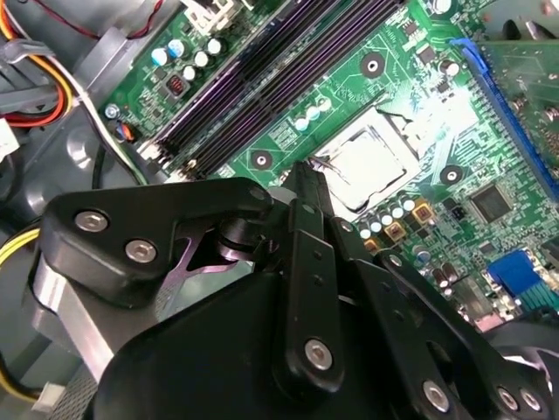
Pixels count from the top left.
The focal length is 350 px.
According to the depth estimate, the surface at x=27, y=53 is 151 mm from the camera.
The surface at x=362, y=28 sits 160 mm from the camera.
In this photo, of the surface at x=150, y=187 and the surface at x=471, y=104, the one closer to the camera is the surface at x=150, y=187.
